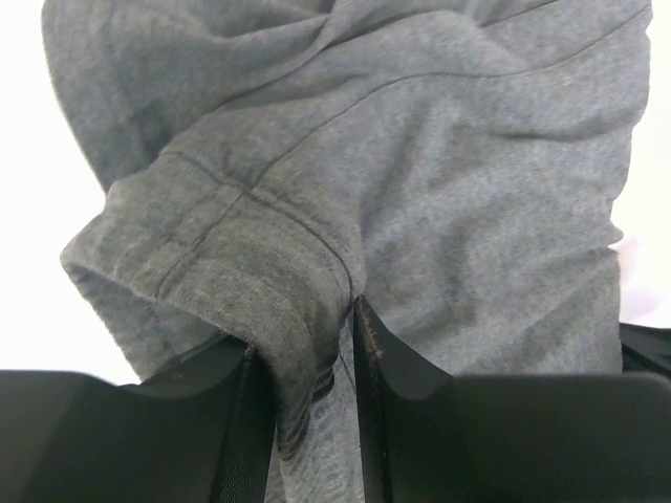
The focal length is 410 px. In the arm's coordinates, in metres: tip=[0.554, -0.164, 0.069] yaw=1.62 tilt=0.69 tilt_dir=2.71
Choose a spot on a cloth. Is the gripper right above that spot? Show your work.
Cloth: pixel (297, 157)
Where the gripper would land: (318, 301)
Error right in the image ≈ -0.007 m
Error up in the image ≈ 0.050 m
Image right, in the arm's axes = (cos(yaw), sin(yaw)) = (cos(1.62), sin(1.62)) = (-0.049, 0.999)
Image up, in the arm's axes = (-sin(yaw), cos(yaw)) = (-0.999, -0.049)
Move = error right · image right + error up · image up = -0.007 · (-0.049, 0.999) + 0.050 · (-0.999, -0.049) = (-0.050, -0.009) m
Target = tip + move = (0.554, -0.164) + (-0.050, -0.009) = (0.504, -0.173) m
Length of the move = √((-0.050)² + (-0.009)²) = 0.051 m
Lined up (within 0.02 m)? 0.051 ≥ 0.02, so no
